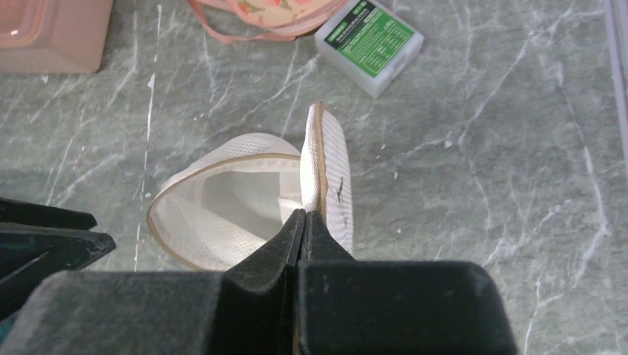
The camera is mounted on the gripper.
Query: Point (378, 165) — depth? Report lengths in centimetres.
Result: 39.9 cm
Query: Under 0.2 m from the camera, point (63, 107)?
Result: no
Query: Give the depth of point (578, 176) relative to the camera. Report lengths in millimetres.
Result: 369 mm
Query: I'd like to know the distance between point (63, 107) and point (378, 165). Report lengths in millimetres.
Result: 468 mm
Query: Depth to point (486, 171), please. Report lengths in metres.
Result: 0.382 m
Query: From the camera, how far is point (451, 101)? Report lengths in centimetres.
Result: 40.0 cm
